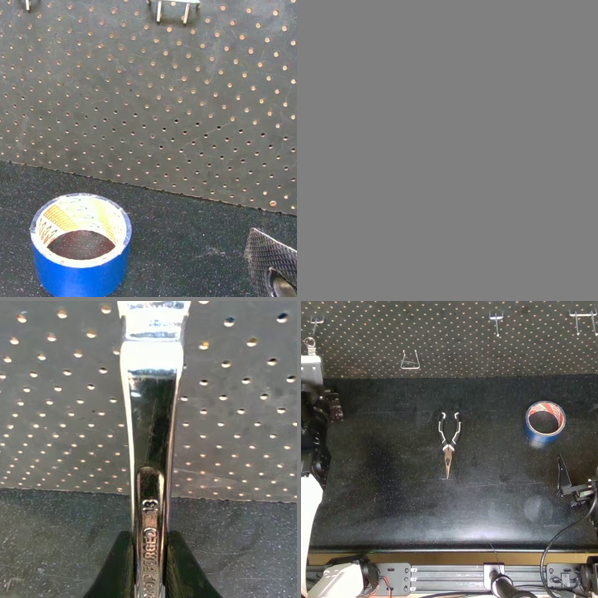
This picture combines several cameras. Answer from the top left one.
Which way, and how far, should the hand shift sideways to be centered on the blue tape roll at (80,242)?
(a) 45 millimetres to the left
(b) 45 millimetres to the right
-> (a)
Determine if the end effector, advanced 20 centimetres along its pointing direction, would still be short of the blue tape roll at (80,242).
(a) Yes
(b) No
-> (b)
